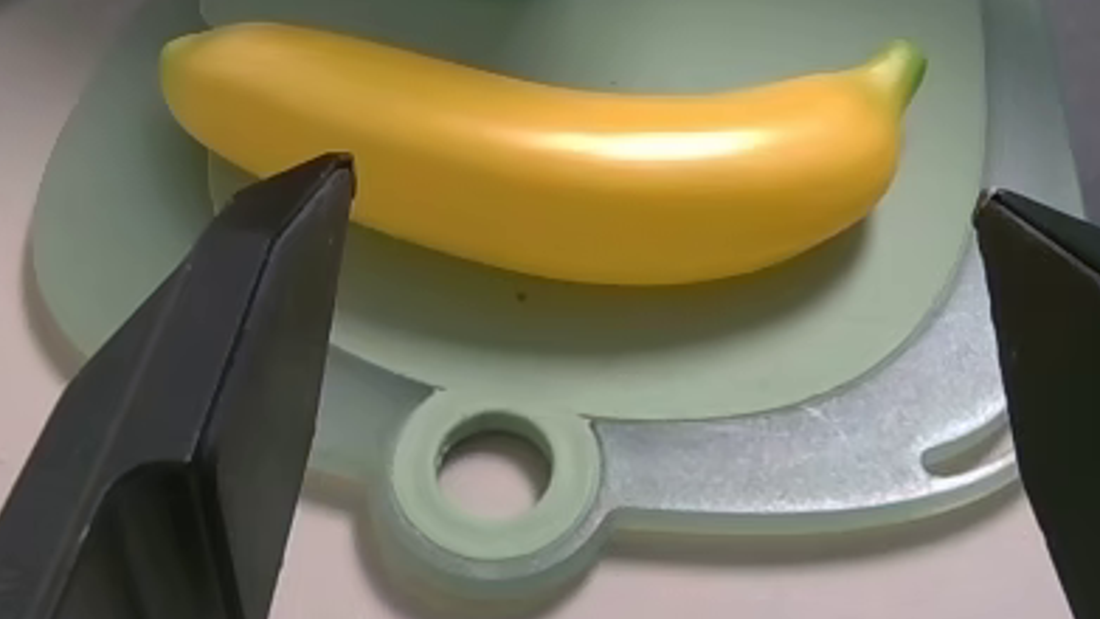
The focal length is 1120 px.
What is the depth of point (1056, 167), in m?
0.23
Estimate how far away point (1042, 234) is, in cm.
11.0
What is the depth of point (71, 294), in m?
0.21
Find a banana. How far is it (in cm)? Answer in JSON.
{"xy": [564, 184], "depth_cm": 19.0}
